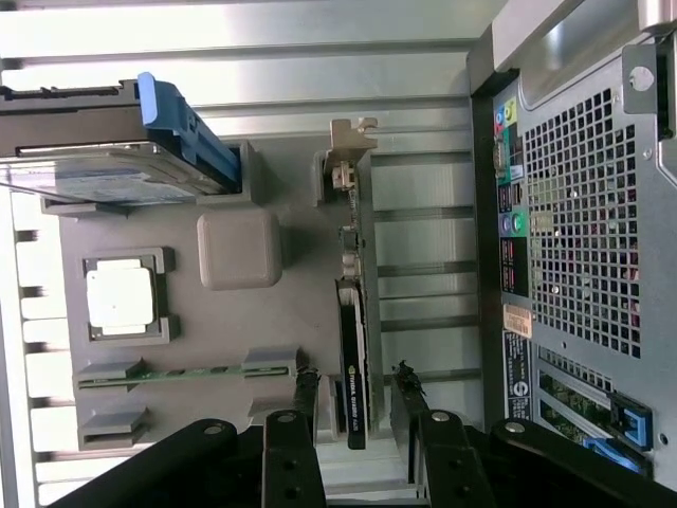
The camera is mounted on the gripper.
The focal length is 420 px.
Tell me how far it is between the gpu at (355, 329) and point (106, 421). (Unit: mm) Leave out the unit.
=> 189
which is deeper the tray at (212, 316) or the gpu at (355, 329)
=> tray
does point (163, 296) exceed 160mm in distance from the camera
=> yep
How far is point (427, 131) located from the tray at (212, 316)? (Unit: mm) Leave out the unit.
=> 202
How far is point (106, 421) from where the picture was taken? (Unit: mm) Leave out the unit.
=> 277
